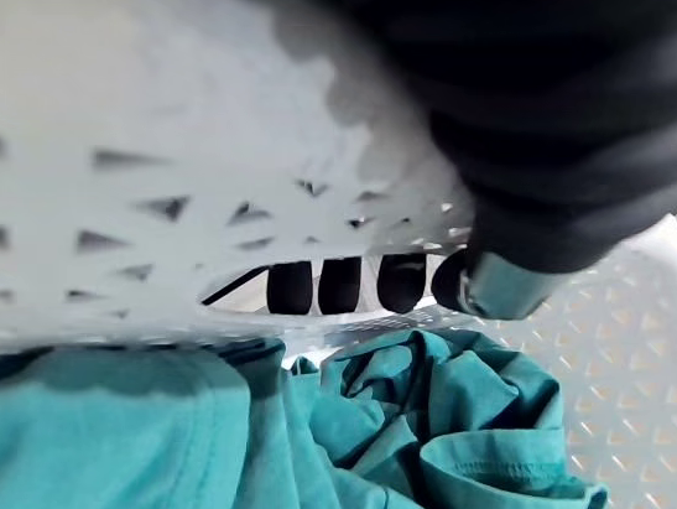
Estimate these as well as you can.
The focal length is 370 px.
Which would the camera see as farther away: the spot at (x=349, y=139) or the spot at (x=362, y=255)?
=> the spot at (x=362, y=255)
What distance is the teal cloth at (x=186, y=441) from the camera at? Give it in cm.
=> 11.9 cm
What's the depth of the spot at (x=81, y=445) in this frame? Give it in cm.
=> 11.1 cm
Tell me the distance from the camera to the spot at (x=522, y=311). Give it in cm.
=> 10.8 cm
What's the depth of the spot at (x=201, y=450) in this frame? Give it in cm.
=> 11.9 cm
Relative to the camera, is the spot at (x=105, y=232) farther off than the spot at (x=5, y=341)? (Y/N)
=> N
